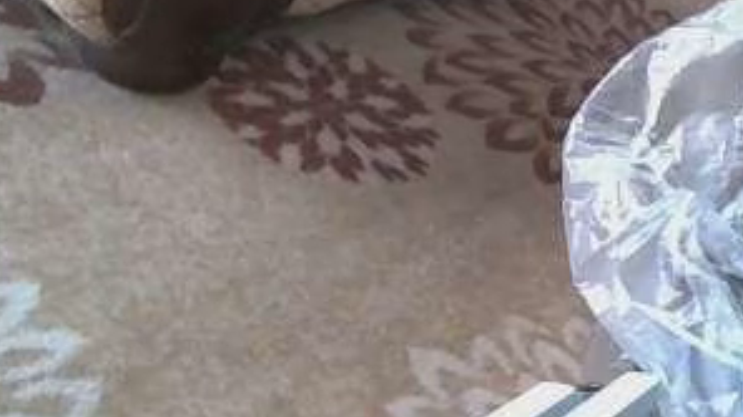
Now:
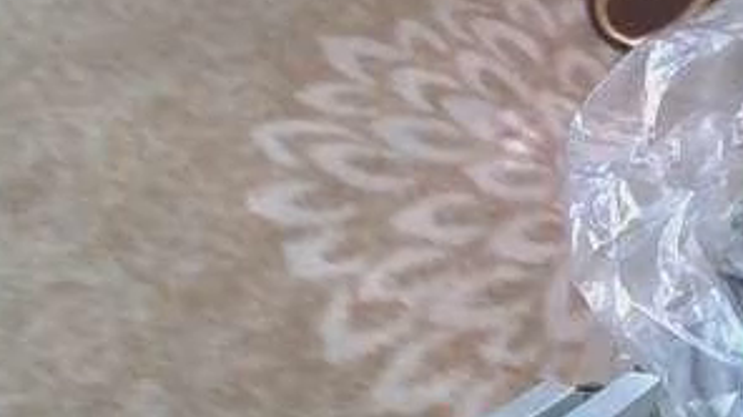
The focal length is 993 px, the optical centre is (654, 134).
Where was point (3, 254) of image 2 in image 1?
out of view
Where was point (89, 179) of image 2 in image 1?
out of view
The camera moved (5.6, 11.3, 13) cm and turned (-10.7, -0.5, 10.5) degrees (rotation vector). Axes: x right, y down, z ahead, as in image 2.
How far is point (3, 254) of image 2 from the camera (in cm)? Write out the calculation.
In image 1: out of view, so can't triangulate
Estimated depth ≈ 44.5 cm
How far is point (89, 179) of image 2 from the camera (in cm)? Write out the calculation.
In image 1: out of view, so can't triangulate
Estimated depth ≈ 49.1 cm
